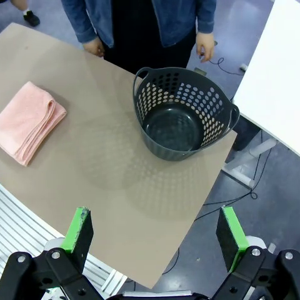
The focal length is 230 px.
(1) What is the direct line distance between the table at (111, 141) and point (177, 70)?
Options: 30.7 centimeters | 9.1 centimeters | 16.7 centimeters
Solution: 30.7 centimeters
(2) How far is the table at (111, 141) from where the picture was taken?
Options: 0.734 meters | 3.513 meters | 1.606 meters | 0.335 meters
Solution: 0.734 meters
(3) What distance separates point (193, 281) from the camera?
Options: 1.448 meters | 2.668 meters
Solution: 1.448 meters
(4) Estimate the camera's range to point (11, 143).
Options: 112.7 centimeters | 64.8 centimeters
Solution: 64.8 centimeters
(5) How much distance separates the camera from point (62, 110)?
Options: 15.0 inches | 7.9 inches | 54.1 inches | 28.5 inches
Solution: 28.5 inches
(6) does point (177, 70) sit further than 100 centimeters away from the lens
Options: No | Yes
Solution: No
